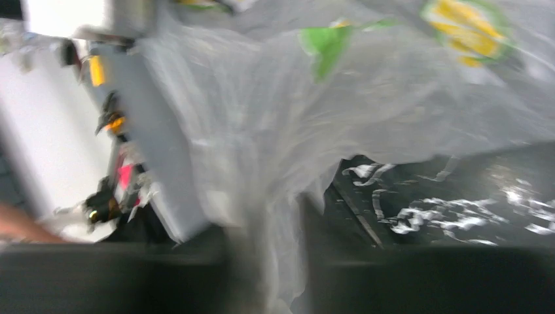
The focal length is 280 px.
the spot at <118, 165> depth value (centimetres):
90.9
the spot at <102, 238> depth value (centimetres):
108.8
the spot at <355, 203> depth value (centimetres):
36.9
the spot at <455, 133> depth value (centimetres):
26.9
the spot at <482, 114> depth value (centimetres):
25.1
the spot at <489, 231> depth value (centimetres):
27.6
